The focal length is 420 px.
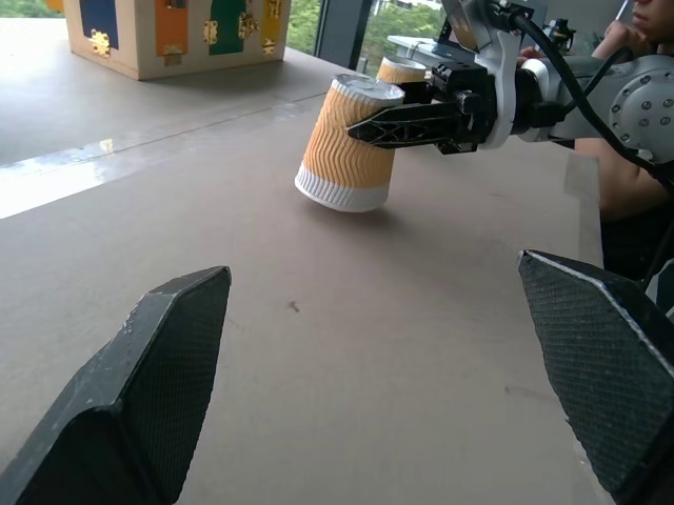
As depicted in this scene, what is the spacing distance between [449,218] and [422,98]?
10.9 centimetres

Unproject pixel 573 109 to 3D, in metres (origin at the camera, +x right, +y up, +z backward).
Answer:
(0.171, 0.106, -0.302)

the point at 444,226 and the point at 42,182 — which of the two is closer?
the point at 42,182

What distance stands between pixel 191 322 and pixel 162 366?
0.012 meters

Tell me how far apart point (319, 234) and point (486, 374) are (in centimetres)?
14.8

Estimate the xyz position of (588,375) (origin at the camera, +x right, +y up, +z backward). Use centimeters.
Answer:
(4.5, -2.2, -7.5)

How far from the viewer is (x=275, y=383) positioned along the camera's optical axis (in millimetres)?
195

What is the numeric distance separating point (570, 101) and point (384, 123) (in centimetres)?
14.1

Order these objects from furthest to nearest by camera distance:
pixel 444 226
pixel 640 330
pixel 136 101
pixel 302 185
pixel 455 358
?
pixel 136 101 > pixel 444 226 > pixel 302 185 > pixel 455 358 > pixel 640 330

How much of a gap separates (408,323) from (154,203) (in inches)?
7.55

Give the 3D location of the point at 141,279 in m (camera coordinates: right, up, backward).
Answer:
(-0.109, -0.013, -0.229)

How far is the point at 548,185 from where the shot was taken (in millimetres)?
494

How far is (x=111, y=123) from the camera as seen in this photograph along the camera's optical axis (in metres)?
0.385

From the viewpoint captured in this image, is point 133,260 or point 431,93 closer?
point 133,260

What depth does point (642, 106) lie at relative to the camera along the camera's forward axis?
29.8 cm

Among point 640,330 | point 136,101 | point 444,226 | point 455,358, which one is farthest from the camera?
point 136,101

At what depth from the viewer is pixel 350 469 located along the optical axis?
16.8 cm

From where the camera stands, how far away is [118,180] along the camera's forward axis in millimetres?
306

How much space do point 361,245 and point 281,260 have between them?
0.214 ft

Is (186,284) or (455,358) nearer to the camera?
(186,284)

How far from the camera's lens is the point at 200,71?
1.847ft

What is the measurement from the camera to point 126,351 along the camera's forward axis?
6.4 centimetres

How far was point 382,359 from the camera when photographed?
0.725 ft
